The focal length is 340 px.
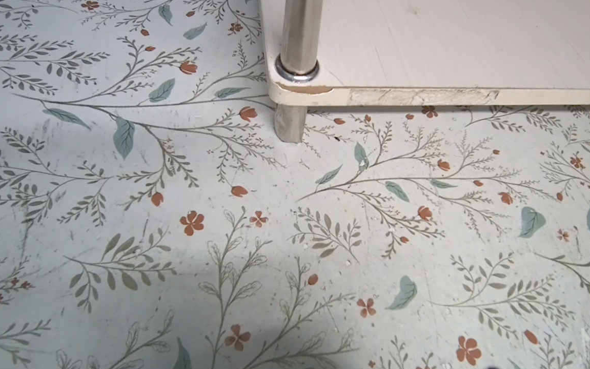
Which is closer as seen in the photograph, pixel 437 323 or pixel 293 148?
pixel 437 323

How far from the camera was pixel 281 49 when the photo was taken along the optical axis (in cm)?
22.9

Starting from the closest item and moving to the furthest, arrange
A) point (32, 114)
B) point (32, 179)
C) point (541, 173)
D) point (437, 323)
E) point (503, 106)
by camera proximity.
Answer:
point (437, 323), point (32, 179), point (32, 114), point (541, 173), point (503, 106)

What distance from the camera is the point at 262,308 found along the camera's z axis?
0.22 m

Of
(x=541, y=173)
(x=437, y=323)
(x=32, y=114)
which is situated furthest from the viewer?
(x=541, y=173)

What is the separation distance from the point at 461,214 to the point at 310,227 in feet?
0.40

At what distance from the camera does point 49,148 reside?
26.1cm

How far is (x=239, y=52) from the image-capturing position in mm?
341

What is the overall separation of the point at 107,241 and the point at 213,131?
110 millimetres

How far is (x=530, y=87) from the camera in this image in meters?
0.26

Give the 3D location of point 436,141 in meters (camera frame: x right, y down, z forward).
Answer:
(0.128, -0.035, 0.308)

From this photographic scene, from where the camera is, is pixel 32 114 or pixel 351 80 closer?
pixel 351 80

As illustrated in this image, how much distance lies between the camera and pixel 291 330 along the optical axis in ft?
0.69

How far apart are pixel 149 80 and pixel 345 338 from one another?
254 millimetres

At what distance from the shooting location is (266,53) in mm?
244

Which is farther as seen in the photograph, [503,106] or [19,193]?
[503,106]

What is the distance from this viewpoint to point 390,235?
25.4 cm

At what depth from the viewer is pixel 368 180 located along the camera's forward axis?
0.912ft

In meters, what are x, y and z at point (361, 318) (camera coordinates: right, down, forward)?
(0.043, 0.081, 0.219)

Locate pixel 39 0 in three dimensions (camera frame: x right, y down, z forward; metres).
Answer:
(-0.248, -0.167, 0.348)

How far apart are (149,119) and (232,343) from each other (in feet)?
0.58

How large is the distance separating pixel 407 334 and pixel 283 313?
80 millimetres
